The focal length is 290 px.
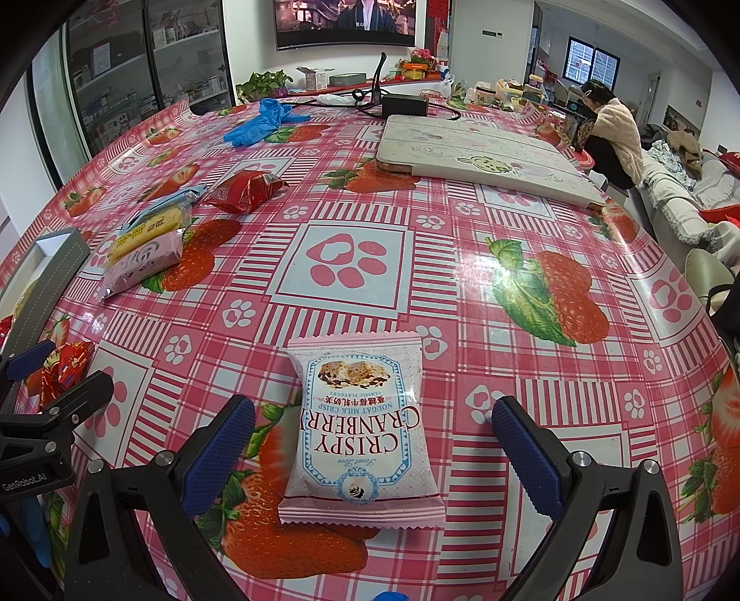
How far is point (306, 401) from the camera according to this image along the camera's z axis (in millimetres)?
94

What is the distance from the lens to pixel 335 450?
0.08 meters

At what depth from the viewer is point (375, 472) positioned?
3.21 inches

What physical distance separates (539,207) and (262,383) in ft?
0.81

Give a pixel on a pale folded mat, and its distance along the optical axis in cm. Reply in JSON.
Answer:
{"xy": [481, 154], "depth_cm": 24.3}

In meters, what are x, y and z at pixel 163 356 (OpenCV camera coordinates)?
(-0.113, 0.022, 0.122)

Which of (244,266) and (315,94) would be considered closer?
(244,266)

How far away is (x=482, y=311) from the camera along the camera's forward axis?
140 mm

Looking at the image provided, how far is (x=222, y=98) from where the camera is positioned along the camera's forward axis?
115.3 centimetres

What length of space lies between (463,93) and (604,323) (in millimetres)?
3845

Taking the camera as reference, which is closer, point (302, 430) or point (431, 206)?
point (302, 430)

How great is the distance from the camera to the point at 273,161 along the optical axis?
0.832 feet

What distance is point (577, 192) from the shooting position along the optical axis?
212 mm

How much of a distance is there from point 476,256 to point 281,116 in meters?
0.38

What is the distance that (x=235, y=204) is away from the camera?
0.562ft

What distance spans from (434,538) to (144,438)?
0.14 m

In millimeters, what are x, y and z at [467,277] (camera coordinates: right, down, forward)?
(53, -22, 153)

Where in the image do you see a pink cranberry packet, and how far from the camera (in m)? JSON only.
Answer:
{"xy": [362, 432], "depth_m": 0.089}

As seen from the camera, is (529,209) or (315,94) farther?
(315,94)
